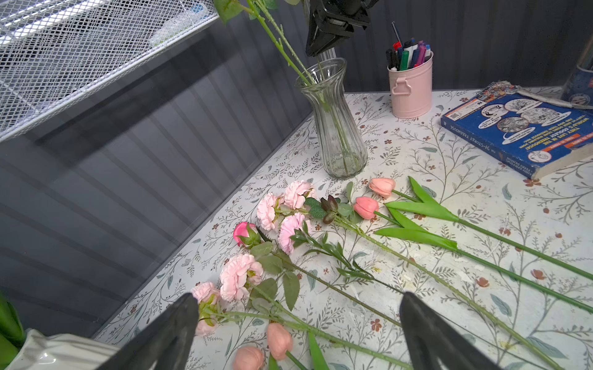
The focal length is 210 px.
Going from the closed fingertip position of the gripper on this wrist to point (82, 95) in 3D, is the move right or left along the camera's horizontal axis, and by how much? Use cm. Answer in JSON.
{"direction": "left", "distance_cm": 32.2}

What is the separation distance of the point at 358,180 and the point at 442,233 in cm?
18.0

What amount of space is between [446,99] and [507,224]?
1.117 feet

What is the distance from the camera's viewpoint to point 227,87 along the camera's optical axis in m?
0.567

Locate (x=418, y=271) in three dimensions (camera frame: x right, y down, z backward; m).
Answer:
(0.176, 0.117, -0.299)

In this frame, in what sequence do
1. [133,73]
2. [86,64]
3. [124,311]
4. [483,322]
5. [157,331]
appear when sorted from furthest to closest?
1. [124,311]
2. [133,73]
3. [86,64]
4. [483,322]
5. [157,331]

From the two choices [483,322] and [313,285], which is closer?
[483,322]

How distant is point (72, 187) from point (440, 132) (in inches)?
30.27

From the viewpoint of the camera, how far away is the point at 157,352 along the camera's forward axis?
6.9cm

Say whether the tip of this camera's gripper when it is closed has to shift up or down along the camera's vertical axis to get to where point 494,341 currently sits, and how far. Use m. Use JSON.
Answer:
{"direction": "down", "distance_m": 0.110}

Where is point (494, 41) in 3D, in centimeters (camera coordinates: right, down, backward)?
(44.9, -30.4, -46.9)

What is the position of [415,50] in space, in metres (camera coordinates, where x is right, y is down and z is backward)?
(0.255, -0.271, -0.446)

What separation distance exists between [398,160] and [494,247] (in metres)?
0.216

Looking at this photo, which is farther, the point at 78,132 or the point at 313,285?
the point at 78,132

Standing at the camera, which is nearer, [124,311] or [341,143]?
[341,143]

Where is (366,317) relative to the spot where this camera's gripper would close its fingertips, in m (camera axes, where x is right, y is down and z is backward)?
(0.097, 0.121, -0.192)

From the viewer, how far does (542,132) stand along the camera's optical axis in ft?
1.080

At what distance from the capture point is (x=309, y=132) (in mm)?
673

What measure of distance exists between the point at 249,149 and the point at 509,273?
2.009ft

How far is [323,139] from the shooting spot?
42.4 centimetres

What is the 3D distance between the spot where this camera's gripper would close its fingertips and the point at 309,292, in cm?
27.5

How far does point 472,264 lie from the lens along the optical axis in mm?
278

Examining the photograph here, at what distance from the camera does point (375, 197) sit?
1.344 ft

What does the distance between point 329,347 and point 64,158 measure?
56.2 cm

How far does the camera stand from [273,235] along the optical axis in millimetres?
457

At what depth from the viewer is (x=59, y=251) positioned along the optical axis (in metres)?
0.424

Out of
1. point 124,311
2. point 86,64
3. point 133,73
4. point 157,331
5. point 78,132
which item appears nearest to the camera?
point 157,331
